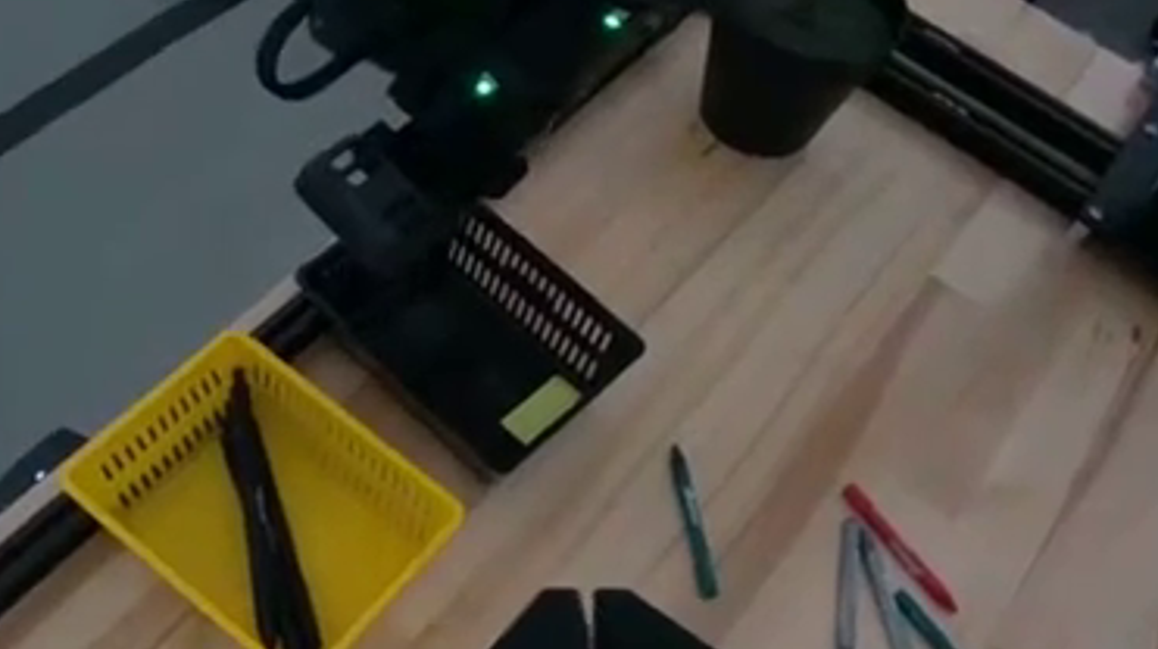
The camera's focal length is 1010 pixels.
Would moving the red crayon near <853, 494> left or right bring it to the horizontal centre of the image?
left
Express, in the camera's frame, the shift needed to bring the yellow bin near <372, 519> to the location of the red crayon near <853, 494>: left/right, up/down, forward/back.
261 millimetres to the right, then 12 millimetres up, then 48 millimetres forward
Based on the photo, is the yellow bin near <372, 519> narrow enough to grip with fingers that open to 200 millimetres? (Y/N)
Y
